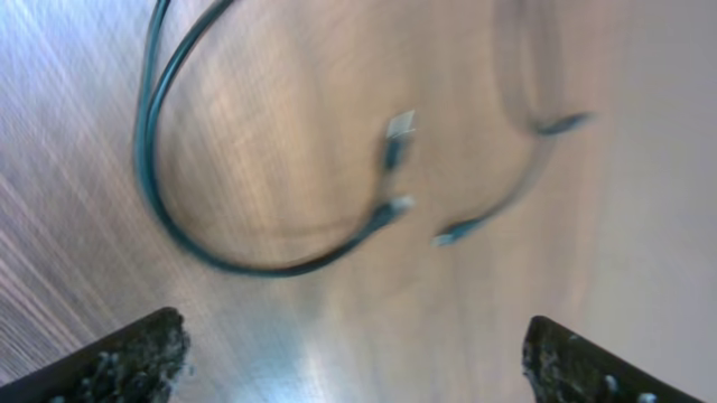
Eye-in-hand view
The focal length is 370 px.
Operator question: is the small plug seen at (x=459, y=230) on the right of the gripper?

Yes.

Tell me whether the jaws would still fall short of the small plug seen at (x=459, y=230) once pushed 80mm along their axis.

Yes.

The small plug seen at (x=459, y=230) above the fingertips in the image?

Yes.

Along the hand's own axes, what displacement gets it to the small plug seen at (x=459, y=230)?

79mm right, 73mm down and 176mm forward.

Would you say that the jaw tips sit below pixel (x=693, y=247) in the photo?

Yes.

